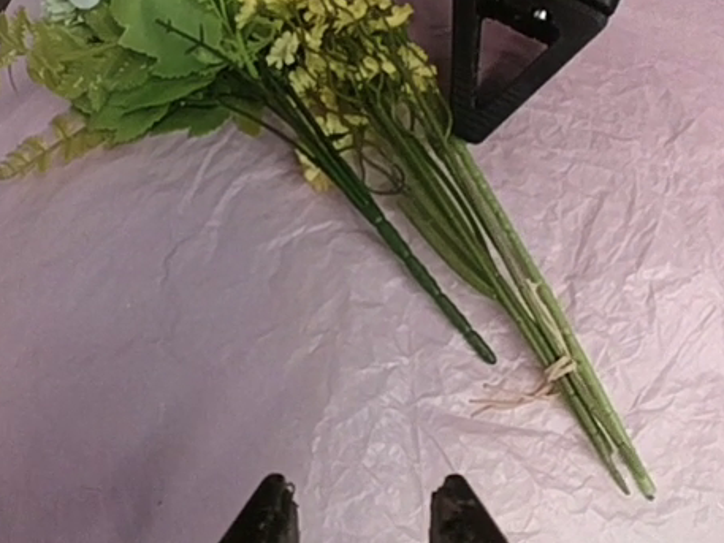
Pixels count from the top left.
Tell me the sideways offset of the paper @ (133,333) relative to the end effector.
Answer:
left 3.7 inches
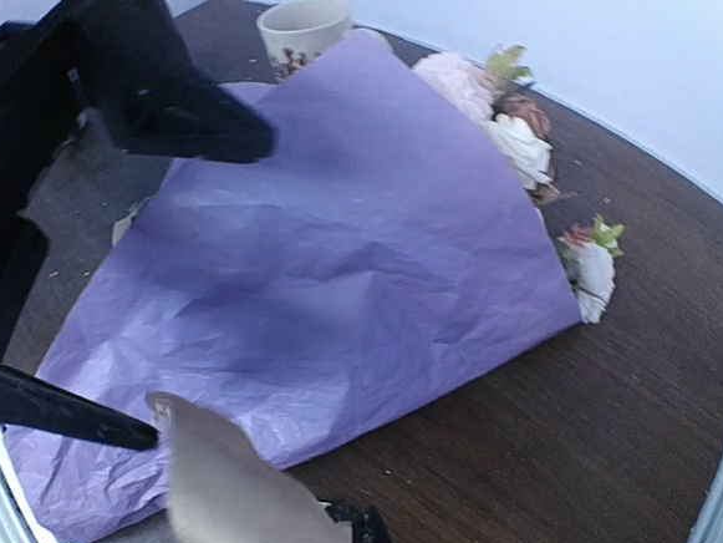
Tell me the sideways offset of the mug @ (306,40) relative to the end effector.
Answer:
left 1.5 inches
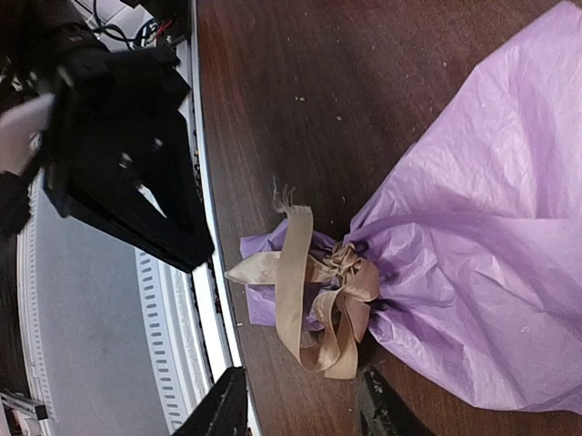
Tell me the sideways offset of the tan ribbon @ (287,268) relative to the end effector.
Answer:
left 0.3 inches
